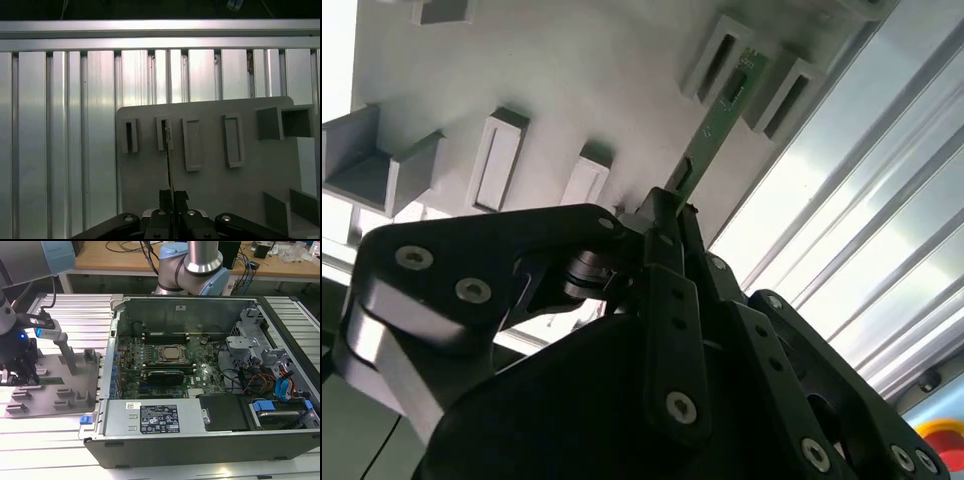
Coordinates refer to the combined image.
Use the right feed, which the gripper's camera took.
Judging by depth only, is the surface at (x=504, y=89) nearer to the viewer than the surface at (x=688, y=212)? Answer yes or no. No
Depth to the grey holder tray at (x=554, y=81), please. 191 millimeters
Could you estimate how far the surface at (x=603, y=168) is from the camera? 203 millimeters
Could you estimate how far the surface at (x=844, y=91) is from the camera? 195 millimeters
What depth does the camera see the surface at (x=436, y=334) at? 68 millimeters
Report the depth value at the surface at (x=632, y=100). 194 millimeters
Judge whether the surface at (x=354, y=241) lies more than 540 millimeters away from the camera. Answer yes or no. No
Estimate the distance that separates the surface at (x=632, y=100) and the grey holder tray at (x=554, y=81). 39 millimeters
